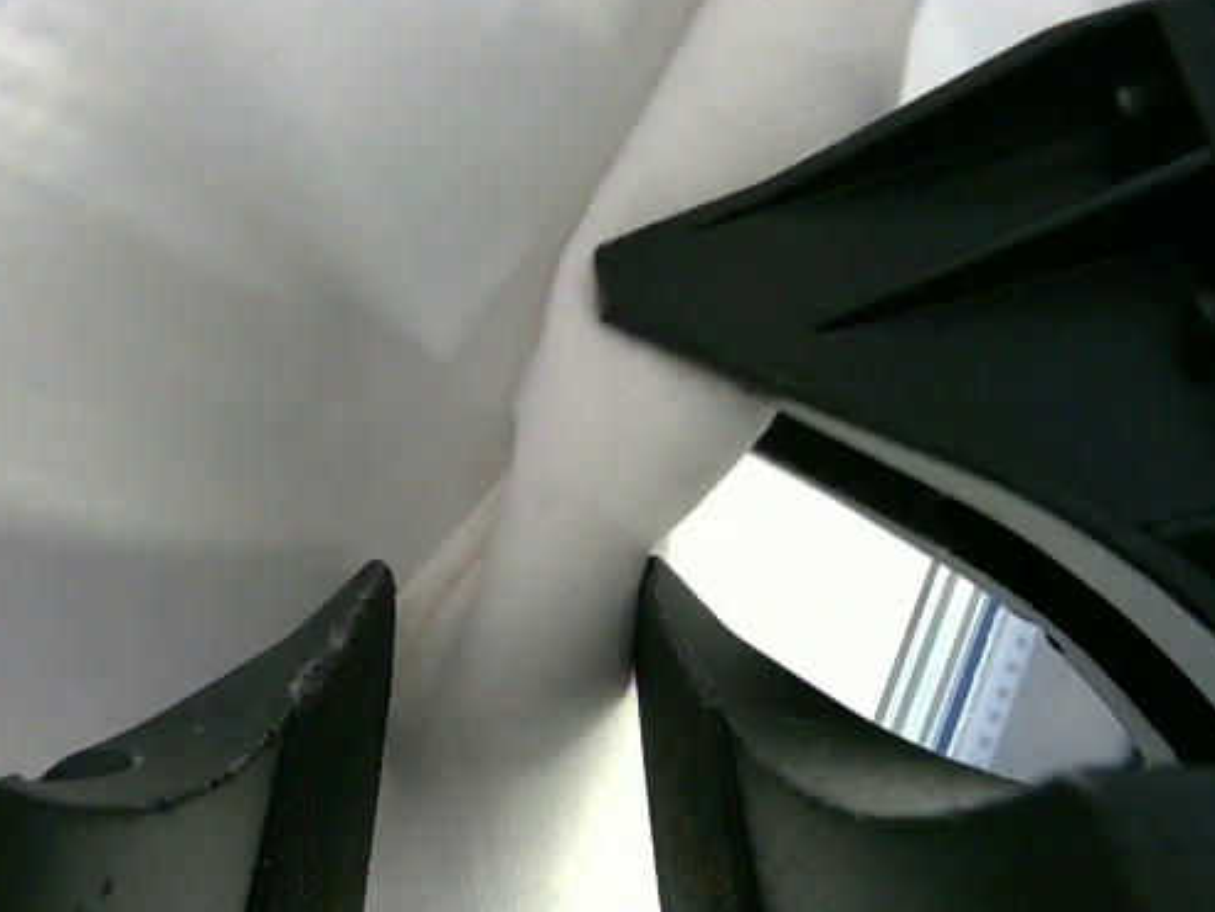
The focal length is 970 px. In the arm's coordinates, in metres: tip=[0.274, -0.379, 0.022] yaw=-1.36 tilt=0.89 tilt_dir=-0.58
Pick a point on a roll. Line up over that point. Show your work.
Roll: at (624, 467)
Where the gripper would land: (446, 539)
Offset right in the picture ≈ 0.018 m
Offset up in the picture ≈ 0.014 m
Picture right, in the arm's axes = (cos(yaw), sin(yaw)) = (cos(-1.36), sin(-1.36)) = (0.209, -0.978)
Picture up, in the arm's axes = (-sin(yaw), cos(yaw)) = (0.978, 0.209)
Move = offset right × picture right + offset up × picture up = 0.018 × (0.209, -0.978) + 0.014 × (0.978, 0.209) = (0.017, -0.015) m
New position = tip + move = (0.274, -0.379) + (0.017, -0.015) = (0.291, -0.394) m
Length of the move = √(0.017² + (-0.015)²) = 0.023 m
Lined up before moving (within 0.02 m)? 0.023 ≥ 0.02, so no
